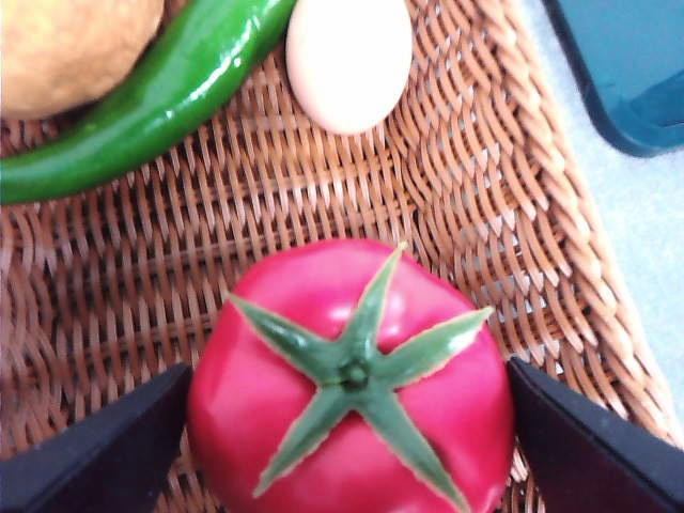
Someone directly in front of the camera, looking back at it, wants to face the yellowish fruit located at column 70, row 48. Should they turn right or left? right
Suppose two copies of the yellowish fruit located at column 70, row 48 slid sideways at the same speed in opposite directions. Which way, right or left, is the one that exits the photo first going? left
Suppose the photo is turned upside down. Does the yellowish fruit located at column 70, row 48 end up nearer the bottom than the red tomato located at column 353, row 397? yes
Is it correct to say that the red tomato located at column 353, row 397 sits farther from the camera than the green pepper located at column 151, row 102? no
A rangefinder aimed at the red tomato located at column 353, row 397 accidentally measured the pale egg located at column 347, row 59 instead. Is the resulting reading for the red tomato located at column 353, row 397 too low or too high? too high
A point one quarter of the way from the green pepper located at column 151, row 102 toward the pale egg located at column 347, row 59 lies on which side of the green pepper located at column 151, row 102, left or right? right
